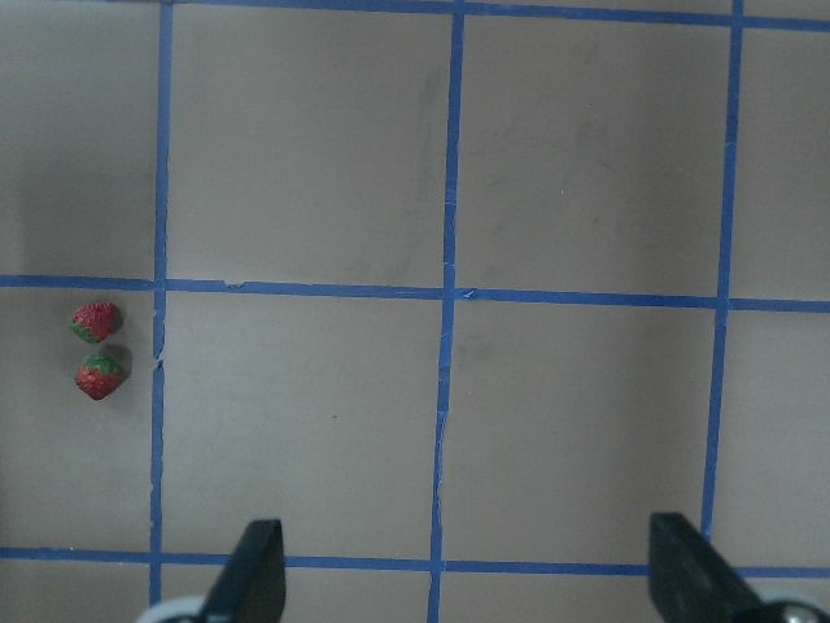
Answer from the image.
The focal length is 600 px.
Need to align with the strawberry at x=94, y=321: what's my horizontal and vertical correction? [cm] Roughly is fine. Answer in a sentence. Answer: In the plane normal to the approach direction, the tool must move to align with the strawberry at x=94, y=321 by 27 cm to the left and 2 cm up.
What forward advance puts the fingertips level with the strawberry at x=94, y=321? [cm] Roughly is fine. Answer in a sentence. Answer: The approach-axis offset between the TCP and the strawberry at x=94, y=321 is 32 cm.
